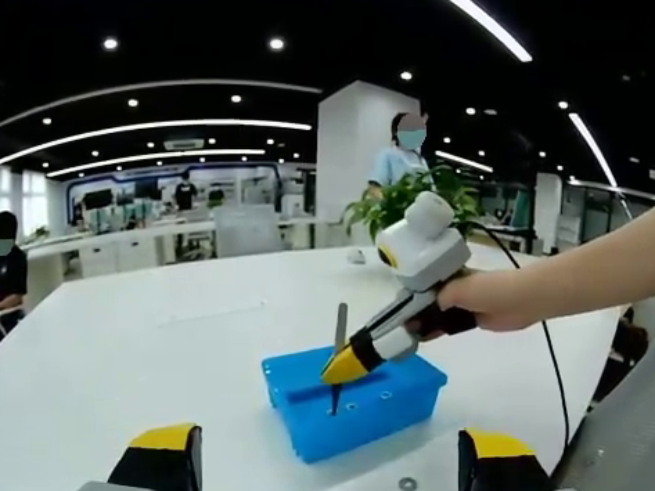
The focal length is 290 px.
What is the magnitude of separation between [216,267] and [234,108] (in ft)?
13.715

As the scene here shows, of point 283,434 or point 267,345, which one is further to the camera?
point 267,345

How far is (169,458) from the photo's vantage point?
6.4 cm

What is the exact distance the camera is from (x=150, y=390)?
11.35 inches

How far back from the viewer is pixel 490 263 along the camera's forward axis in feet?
3.634

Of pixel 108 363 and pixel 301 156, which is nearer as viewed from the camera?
pixel 108 363

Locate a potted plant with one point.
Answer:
[392,198]

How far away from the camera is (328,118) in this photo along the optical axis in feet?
11.667

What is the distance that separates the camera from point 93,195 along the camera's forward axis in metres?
3.758

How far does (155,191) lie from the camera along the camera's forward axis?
4.471m

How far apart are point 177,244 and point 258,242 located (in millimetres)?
2935

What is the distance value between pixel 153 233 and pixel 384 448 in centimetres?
266.1

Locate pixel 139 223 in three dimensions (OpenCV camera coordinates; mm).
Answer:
(-3247, -500, 4318)

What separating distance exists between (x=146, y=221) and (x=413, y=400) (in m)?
5.268

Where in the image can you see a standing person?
(407, 152)

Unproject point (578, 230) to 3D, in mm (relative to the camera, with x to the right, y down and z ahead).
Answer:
(4448, -485, 3822)

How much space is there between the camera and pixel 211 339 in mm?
443

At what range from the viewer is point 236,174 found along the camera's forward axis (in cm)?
491.6

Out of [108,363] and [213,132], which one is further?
[213,132]
